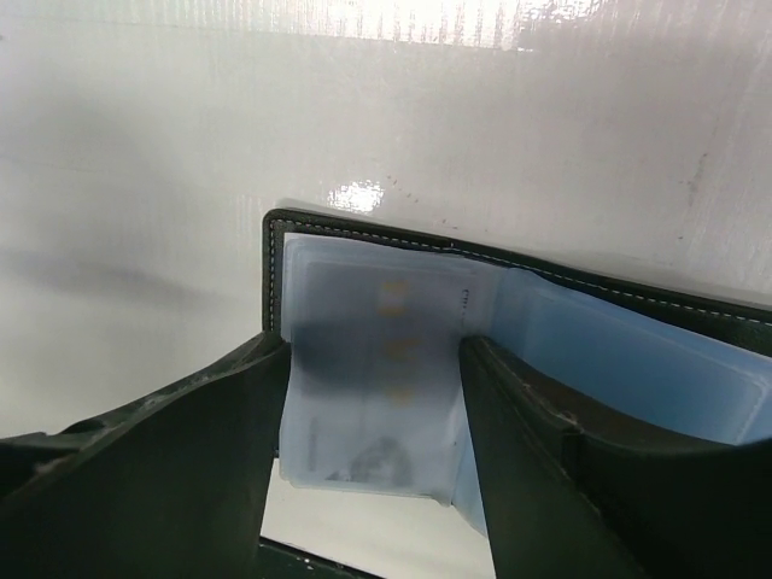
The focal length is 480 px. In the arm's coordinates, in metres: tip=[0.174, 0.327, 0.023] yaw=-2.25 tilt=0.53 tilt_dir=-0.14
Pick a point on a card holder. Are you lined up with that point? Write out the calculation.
Card holder: at (375, 375)
Going straight down, the gripper lands at: (375, 345)
Error right in the picture ≈ 0.000 m
Error up in the picture ≈ -0.011 m
Picture right, in the arm's axes = (cos(yaw), sin(yaw)) = (cos(-2.25), sin(-2.25)) = (-0.628, -0.778)
Picture up, in the arm's axes = (-sin(yaw), cos(yaw)) = (0.778, -0.628)
Move = error right × picture right + error up × picture up = 0.000 × (-0.628, -0.778) + (-0.011) × (0.778, -0.628) = (-0.009, 0.007) m
Target = tip + move = (0.174, 0.327) + (-0.009, 0.007) = (0.165, 0.334) m
Length of the move = √((-0.009)² + 0.007²) = 0.011 m
Lined up (within 0.02 m)? 0.011 < 0.02, so yes
